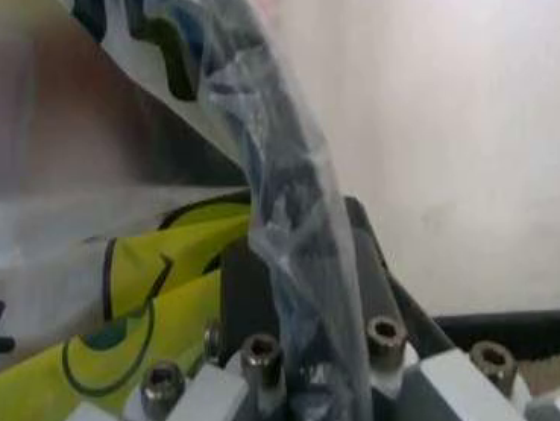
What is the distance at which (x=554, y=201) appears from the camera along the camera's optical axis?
1.635ft

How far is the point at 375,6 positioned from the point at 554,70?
16.3cm

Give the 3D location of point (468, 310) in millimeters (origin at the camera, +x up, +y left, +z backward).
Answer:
(-81, -201, -552)

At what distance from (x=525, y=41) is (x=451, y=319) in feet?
0.767

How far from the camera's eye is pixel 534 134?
463 mm

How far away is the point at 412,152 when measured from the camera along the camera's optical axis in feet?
1.510

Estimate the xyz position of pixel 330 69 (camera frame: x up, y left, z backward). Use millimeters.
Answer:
(88, -41, -420)

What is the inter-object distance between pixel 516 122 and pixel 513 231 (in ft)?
0.304

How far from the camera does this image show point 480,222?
1.642 ft

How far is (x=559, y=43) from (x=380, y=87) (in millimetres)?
146

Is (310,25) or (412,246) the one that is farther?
(412,246)

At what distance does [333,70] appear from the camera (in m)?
0.421

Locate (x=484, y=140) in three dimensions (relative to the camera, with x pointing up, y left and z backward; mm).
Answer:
(47, -182, -461)

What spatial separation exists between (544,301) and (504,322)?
0.043 m

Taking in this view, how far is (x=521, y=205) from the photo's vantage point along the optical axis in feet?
1.630

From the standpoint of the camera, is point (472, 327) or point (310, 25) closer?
point (310, 25)

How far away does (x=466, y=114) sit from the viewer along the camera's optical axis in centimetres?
44.9

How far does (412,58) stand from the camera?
42.2 cm

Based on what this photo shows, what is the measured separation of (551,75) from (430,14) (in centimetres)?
11.8

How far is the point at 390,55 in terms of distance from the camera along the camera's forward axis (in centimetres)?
42.0
